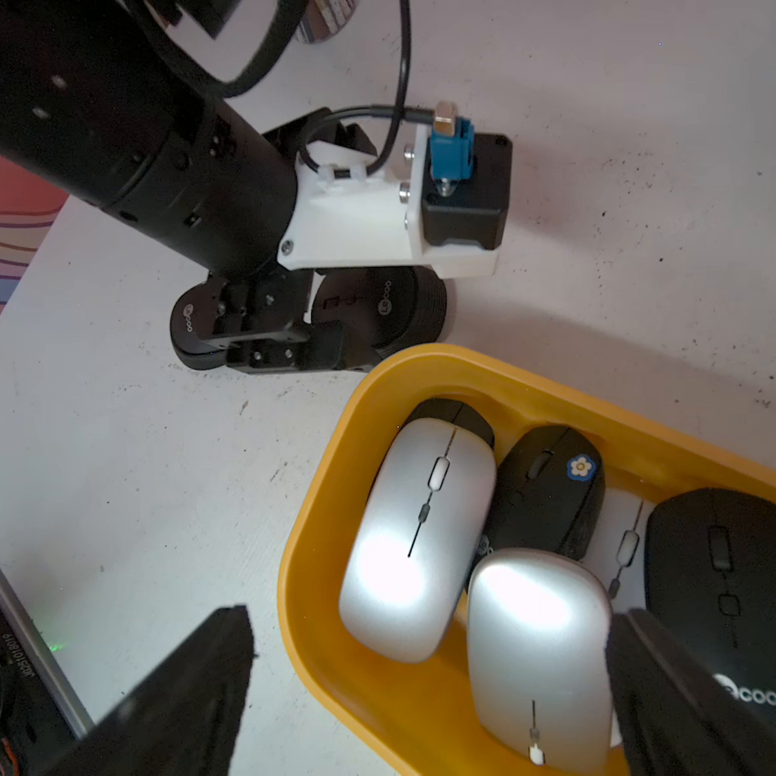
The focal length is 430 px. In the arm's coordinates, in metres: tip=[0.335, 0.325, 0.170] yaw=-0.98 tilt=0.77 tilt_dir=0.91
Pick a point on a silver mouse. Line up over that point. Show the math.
Silver mouse: at (421, 538)
Where the gripper would land: (506, 577)
Gap right in the picture ≈ -0.041 m
Gap up in the picture ≈ 0.013 m
Picture right, in the arm's axes = (cos(yaw), sin(yaw)) = (cos(-0.98), sin(-0.98)) = (0.557, -0.830)
Picture up, in the arm's axes = (-sin(yaw), cos(yaw)) = (0.830, 0.557)
Move = gap right × picture right + gap up × picture up = -0.041 × (0.557, -0.830) + 0.013 × (0.830, 0.557) = (-0.012, 0.041) m
Goal = tip + move = (0.335, 0.325) + (-0.012, 0.041) = (0.323, 0.366) m
Distance to move = √((-0.012)² + 0.041²) = 0.043 m
Already lined up (within 0.02 m)? 0.043 ≥ 0.02, so no
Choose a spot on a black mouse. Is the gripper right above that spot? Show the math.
Black mouse: at (376, 305)
Where the gripper would land: (506, 577)
Gap right in the picture ≈ -0.082 m
Gap up in the picture ≈ 0.139 m
Picture right, in the arm's axes = (cos(yaw), sin(yaw)) = (cos(-0.98), sin(-0.98)) = (0.557, -0.830)
Picture up, in the arm's axes = (-sin(yaw), cos(yaw)) = (0.830, 0.557)
Move = gap right × picture right + gap up × picture up = -0.082 × (0.557, -0.830) + 0.139 × (0.830, 0.557) = (0.070, 0.145) m
Goal = tip + move = (0.335, 0.325) + (0.070, 0.145) = (0.405, 0.470) m
Distance to move = √(0.070² + 0.145²) = 0.161 m
Lined up (within 0.02 m)? 0.161 ≥ 0.02, so no
